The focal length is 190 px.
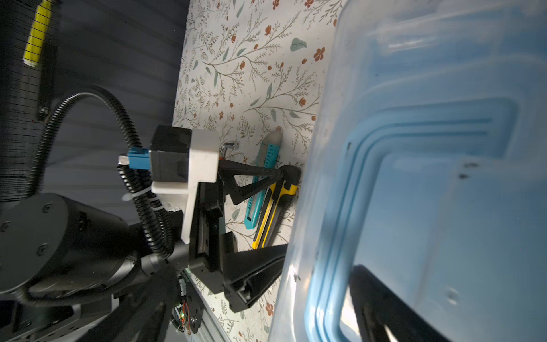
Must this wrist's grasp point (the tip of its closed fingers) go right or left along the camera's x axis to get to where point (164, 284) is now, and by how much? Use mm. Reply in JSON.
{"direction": "left", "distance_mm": 40}

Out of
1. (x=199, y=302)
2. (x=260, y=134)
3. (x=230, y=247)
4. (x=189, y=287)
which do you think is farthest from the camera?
(x=189, y=287)

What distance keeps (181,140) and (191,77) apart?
482 mm

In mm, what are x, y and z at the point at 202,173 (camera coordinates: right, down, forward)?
(-44, 4, 140)

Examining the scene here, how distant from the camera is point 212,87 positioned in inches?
17.86

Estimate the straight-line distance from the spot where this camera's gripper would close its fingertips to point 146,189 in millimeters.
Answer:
109

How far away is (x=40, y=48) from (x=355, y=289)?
57.2 cm

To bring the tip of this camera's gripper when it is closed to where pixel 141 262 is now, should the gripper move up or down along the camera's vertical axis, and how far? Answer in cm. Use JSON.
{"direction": "down", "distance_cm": 3.3}

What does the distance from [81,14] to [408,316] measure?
75.5cm

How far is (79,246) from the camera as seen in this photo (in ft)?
0.423

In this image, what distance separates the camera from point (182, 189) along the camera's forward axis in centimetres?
14.2

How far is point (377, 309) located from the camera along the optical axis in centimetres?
7.7

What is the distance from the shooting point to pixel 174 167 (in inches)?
5.29

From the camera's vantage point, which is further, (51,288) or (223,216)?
(223,216)

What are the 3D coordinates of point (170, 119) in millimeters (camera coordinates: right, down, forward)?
(-323, -153, 663)

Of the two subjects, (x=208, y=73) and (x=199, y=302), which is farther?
(x=208, y=73)

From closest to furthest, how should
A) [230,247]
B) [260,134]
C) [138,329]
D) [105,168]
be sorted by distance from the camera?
[138,329] → [230,247] → [260,134] → [105,168]

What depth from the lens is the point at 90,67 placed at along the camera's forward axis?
1.647 feet

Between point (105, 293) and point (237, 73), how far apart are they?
36.6cm

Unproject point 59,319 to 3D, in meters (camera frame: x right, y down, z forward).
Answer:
(-0.181, 0.127, 0.169)

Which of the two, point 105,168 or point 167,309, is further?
point 105,168

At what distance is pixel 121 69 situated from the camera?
1.790ft

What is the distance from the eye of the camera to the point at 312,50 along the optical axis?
0.265 m

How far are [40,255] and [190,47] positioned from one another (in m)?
0.582

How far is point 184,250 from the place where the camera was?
180 mm

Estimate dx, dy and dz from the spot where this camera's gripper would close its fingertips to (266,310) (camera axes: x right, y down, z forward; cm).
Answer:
(0.5, 15.5, 19.8)

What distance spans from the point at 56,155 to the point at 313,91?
65.9cm
